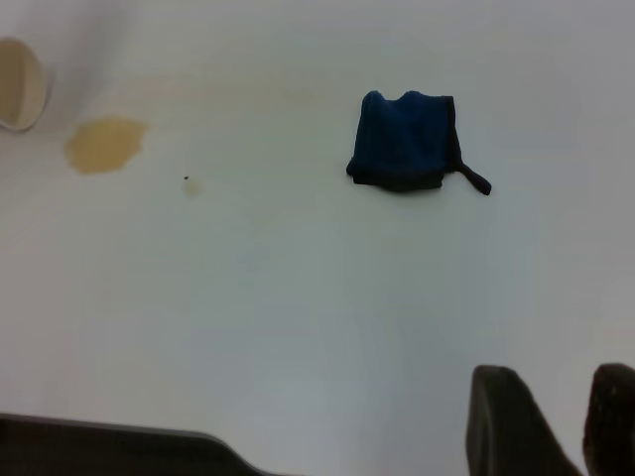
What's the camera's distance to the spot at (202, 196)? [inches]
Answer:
23.0
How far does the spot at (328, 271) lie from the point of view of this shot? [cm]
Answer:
53.5
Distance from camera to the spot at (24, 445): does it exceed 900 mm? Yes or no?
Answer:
no
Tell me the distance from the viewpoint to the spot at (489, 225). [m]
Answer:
0.557
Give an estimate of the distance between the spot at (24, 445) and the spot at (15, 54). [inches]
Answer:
15.7
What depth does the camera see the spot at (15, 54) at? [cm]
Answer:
62.9
